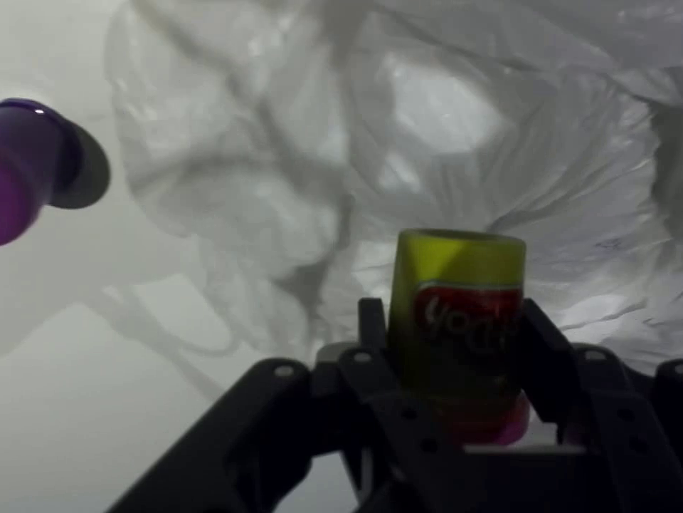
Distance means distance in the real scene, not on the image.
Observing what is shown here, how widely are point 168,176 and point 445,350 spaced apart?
0.175 metres

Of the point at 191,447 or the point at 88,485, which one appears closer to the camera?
the point at 191,447

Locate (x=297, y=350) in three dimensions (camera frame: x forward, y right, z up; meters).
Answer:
(0.321, -0.027, -0.058)

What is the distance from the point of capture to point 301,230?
0.921 feet

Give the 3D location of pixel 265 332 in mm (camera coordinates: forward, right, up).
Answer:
(318, -46, -46)

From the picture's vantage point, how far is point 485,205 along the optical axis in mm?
270

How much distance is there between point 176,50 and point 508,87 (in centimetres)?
14.8

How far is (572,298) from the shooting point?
11.98 inches

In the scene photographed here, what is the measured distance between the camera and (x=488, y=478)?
0.084m

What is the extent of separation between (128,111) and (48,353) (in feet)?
0.552

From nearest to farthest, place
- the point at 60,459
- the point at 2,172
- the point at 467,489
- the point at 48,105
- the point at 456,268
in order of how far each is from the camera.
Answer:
1. the point at 467,489
2. the point at 456,268
3. the point at 2,172
4. the point at 48,105
5. the point at 60,459

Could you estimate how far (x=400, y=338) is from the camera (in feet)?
0.508

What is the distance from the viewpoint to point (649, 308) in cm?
29.8

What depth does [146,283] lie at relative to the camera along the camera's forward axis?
0.297 metres

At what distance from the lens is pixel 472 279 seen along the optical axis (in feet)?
0.486

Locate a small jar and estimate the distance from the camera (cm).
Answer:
(457, 320), 14.8 cm

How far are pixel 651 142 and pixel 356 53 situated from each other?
0.151 meters

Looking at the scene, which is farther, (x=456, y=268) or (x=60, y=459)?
(x=60, y=459)
